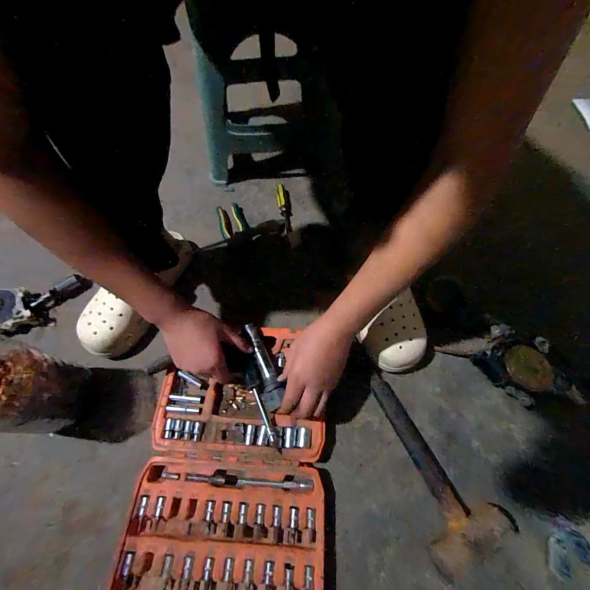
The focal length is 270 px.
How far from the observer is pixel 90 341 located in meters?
0.432

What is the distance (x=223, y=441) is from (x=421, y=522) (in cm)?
28.6

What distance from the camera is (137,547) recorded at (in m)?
0.340

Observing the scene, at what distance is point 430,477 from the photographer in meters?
0.383

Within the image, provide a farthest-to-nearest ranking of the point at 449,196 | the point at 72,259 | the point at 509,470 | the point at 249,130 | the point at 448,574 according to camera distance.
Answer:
1. the point at 249,130
2. the point at 509,470
3. the point at 448,574
4. the point at 72,259
5. the point at 449,196

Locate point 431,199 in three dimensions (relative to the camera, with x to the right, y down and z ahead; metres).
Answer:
(0.131, -0.092, 0.264)

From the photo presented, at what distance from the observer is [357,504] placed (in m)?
0.384

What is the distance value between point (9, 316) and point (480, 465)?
808 mm

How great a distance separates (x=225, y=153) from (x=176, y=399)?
501 millimetres

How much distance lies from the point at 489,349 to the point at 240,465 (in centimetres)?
42.8

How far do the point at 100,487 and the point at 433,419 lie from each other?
510 millimetres

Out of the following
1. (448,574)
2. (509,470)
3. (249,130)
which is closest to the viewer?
(448,574)

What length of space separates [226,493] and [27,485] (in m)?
0.293

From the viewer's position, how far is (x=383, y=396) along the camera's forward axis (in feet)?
1.436

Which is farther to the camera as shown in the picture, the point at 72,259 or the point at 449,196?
the point at 72,259

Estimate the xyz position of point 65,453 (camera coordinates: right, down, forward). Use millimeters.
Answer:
(-342, 237, 410)

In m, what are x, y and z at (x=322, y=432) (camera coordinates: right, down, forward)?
(0.040, 0.199, 0.398)

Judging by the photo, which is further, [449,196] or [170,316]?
[170,316]

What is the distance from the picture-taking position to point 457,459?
40.4cm

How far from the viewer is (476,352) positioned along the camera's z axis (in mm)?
464

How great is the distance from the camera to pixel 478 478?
0.391 m

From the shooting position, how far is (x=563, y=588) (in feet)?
1.098

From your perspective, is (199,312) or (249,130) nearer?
(199,312)
